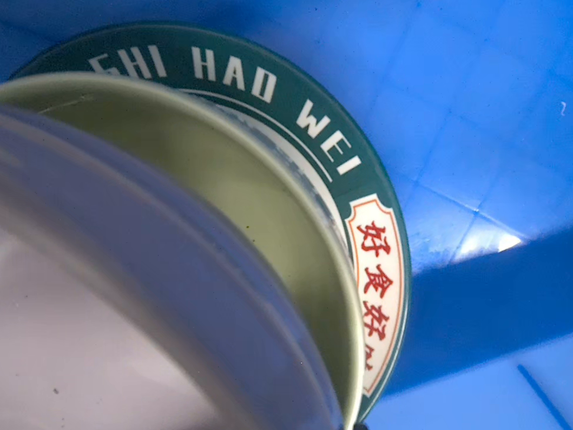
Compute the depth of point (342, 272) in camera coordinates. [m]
0.118 m
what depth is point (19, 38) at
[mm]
158 mm
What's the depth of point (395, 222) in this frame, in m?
0.160 m
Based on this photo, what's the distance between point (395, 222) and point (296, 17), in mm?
105 mm
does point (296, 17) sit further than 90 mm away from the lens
Yes
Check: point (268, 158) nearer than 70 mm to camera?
No
